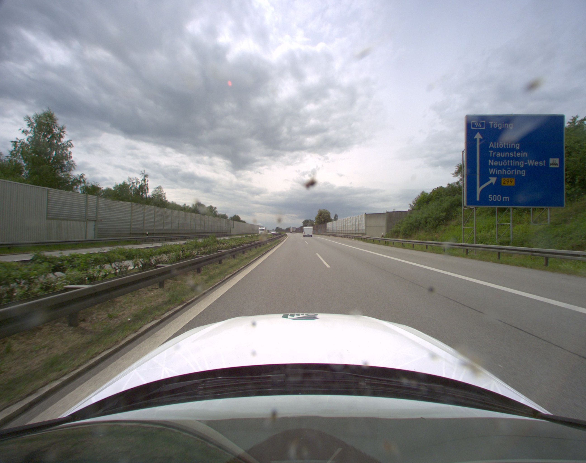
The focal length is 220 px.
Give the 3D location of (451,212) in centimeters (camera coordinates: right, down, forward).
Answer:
(1653, -190, 2349)

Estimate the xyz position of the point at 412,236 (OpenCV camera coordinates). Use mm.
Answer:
(13825, 730, 26348)

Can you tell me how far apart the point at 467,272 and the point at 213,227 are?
49.0m

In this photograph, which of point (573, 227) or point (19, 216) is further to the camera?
point (19, 216)

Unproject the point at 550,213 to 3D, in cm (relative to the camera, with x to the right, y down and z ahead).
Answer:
(1674, -111, 1449)

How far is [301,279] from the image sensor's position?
7.06m

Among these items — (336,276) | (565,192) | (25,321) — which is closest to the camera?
(25,321)

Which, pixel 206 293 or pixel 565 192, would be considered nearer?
pixel 206 293

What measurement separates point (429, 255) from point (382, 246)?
25.0ft

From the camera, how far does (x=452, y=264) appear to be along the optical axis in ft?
31.1

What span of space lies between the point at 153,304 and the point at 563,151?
73.3ft

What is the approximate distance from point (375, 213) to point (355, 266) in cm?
2712

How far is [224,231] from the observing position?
188ft

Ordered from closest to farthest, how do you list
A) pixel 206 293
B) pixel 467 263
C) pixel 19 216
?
pixel 206 293
pixel 467 263
pixel 19 216

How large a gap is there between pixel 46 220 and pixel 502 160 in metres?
32.0

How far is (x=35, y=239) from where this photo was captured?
15.8 m

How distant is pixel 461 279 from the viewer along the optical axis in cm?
677

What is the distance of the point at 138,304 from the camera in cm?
413

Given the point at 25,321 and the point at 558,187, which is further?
the point at 558,187

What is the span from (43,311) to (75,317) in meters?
0.80

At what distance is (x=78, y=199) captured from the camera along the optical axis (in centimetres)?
1888

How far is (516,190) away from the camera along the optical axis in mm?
13591

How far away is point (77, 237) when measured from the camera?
18760mm
